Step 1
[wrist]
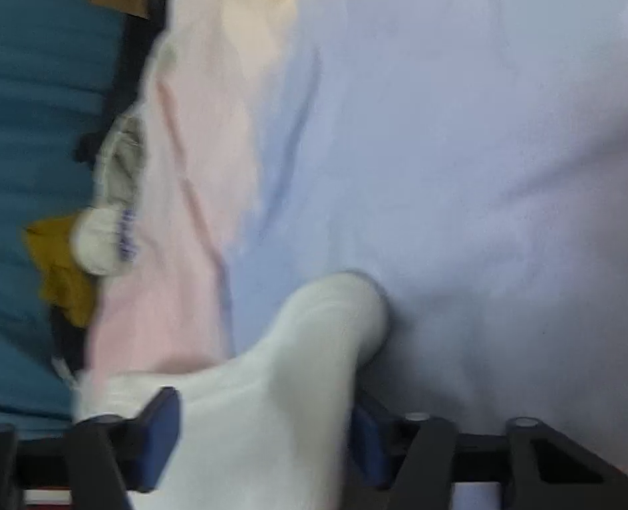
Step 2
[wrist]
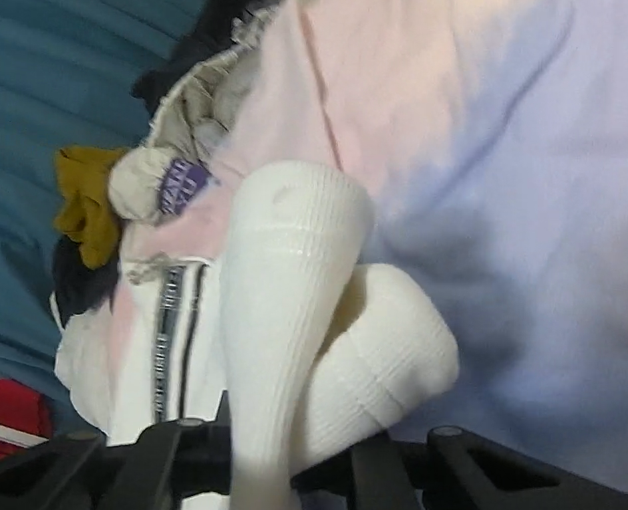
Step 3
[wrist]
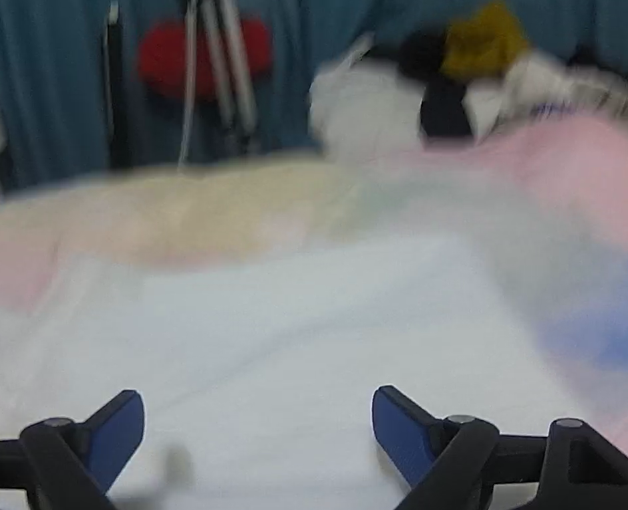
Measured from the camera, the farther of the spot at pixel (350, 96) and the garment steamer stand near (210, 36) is the garment steamer stand near (210, 36).
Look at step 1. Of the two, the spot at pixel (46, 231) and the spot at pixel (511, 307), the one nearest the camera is the spot at pixel (511, 307).
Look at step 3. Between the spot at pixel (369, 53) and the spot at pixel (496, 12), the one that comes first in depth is the spot at pixel (496, 12).
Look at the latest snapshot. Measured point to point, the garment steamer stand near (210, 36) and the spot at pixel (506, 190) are 112.3 cm apart.
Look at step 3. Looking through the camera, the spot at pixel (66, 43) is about 144.8 cm away.
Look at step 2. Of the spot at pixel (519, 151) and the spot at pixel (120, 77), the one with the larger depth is the spot at pixel (120, 77).
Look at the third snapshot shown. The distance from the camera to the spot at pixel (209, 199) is 48.6 cm.
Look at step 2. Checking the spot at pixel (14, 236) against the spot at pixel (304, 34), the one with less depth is the spot at pixel (304, 34).
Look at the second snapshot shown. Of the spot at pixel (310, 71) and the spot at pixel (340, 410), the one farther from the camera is the spot at pixel (310, 71).
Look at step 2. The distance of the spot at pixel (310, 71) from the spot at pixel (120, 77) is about 113.5 cm.
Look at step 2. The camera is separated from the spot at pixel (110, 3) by 116.0 cm.
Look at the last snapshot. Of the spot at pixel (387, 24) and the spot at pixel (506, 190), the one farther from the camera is the spot at pixel (387, 24).
